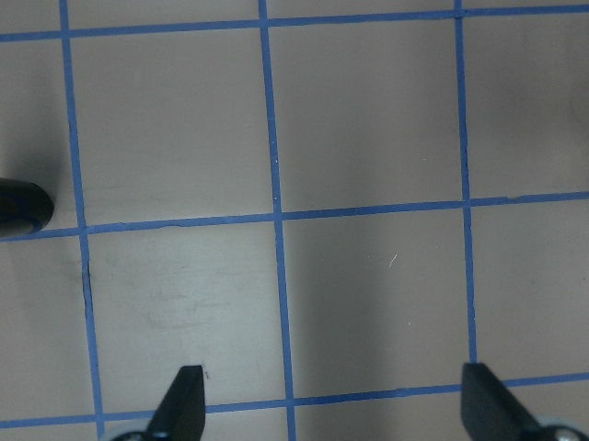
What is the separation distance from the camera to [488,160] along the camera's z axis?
54.2 centimetres

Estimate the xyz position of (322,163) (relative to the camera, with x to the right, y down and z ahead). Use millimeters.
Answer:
(30, -70, 534)

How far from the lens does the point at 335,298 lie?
54.1 cm

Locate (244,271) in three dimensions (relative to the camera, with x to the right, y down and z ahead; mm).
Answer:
(-68, 65, 535)

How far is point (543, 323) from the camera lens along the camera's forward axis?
553 mm

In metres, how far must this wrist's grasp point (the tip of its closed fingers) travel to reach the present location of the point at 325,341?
0.40

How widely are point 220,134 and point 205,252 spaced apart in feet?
0.48

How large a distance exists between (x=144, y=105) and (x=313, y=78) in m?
0.21

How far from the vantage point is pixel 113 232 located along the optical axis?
52.7cm

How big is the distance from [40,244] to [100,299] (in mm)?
99

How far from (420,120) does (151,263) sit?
1.250ft

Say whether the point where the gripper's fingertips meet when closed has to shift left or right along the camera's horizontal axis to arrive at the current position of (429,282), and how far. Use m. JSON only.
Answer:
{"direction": "right", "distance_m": 0.156}

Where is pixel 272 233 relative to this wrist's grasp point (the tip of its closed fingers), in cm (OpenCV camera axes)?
(-4.4, -4.1, 37.4)

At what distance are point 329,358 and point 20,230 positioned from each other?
1.278 feet

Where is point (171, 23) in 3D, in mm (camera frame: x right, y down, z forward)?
(-155, -240, 519)

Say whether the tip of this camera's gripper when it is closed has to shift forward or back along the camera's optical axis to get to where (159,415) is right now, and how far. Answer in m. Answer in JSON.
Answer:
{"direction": "back", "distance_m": 0.047}

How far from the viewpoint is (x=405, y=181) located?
0.54 meters

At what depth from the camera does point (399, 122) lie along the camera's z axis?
53.5cm

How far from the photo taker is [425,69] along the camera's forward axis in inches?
21.02

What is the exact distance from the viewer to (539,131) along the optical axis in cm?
54.3

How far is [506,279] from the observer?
0.55 meters

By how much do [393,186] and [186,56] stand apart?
30.2 centimetres
